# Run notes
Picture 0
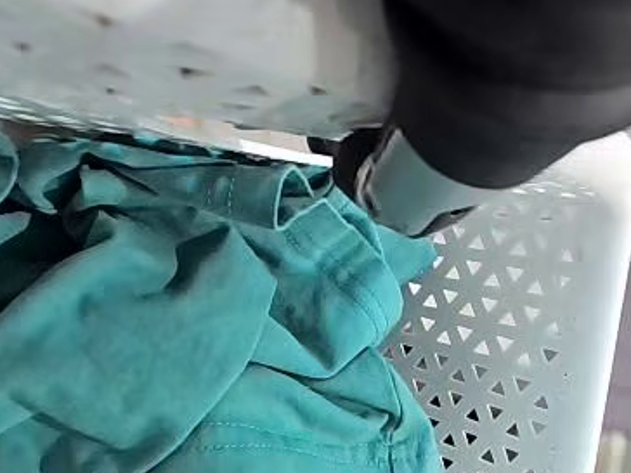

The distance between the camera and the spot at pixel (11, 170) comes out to 5.3 inches.
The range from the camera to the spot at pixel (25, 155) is 5.8 inches.
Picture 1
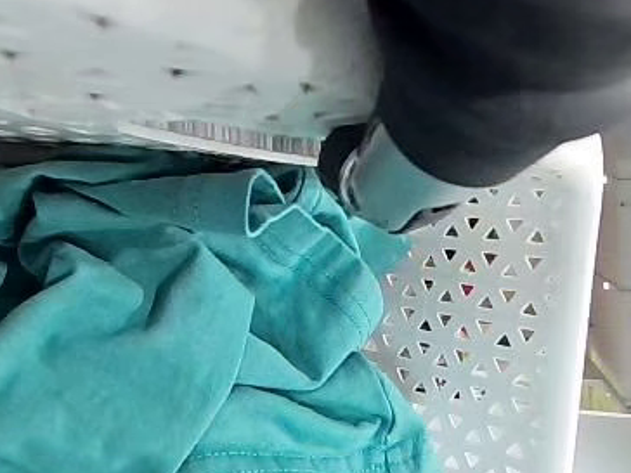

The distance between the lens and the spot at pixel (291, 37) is 2.7 inches.
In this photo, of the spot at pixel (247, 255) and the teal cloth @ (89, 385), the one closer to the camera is the teal cloth @ (89, 385).
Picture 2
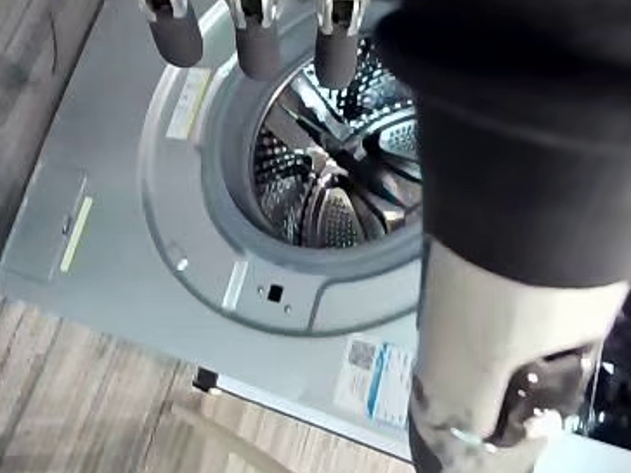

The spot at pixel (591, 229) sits 2.7 inches from the camera.
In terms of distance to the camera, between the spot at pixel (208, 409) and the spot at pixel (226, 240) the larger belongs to the spot at pixel (208, 409).
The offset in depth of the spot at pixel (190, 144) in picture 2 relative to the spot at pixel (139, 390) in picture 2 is -14.2 inches.
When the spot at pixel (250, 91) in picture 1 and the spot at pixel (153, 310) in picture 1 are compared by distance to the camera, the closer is the spot at pixel (250, 91) in picture 1.
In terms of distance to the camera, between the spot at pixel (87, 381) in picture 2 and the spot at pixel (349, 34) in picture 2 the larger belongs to the spot at pixel (87, 381) in picture 2.
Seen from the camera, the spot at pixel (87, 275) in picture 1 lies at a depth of 5.6 inches.
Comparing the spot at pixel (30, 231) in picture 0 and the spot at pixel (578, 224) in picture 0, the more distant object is the spot at pixel (578, 224) in picture 0.
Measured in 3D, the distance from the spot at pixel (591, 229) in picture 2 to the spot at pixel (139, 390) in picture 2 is 38.3 inches.
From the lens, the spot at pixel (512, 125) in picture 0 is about 2.5 inches away.
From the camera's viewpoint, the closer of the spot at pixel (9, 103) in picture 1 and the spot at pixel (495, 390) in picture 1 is the spot at pixel (9, 103) in picture 1.
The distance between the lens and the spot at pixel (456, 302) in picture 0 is 8.6 inches.
